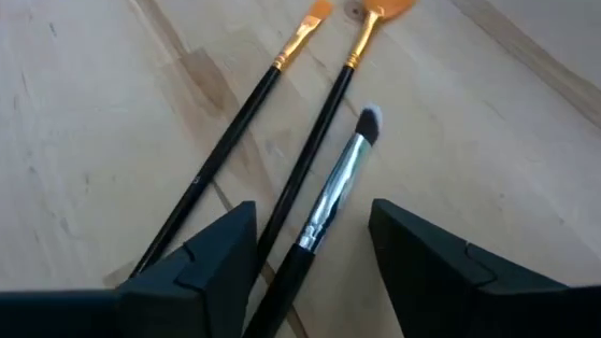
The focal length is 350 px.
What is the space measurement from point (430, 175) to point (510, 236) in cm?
2.9

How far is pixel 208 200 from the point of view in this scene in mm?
116

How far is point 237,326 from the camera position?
8.2 centimetres

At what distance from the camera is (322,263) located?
10.8 cm

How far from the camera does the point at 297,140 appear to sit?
12.3 cm

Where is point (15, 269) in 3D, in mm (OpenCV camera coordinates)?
(-92, 32, 109)

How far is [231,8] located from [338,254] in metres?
0.109

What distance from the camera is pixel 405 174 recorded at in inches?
4.63

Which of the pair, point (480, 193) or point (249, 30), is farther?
point (249, 30)

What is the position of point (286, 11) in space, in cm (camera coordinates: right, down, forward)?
(-0.6, -6.6, 14.4)

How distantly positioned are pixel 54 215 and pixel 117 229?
0.024 meters

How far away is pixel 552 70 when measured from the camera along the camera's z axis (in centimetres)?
13.0

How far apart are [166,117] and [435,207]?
0.099 metres

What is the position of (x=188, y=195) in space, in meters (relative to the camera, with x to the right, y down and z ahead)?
(-0.037, 0.009, 0.115)

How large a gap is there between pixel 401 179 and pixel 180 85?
0.291 feet

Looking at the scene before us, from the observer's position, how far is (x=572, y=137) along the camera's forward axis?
0.121 metres

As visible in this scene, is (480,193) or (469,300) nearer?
(469,300)

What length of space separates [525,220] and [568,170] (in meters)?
0.024

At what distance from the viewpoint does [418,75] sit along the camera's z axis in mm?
131

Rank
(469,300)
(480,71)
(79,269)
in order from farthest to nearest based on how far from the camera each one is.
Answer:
(480,71), (79,269), (469,300)

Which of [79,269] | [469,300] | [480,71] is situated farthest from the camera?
[480,71]

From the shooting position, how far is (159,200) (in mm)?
116
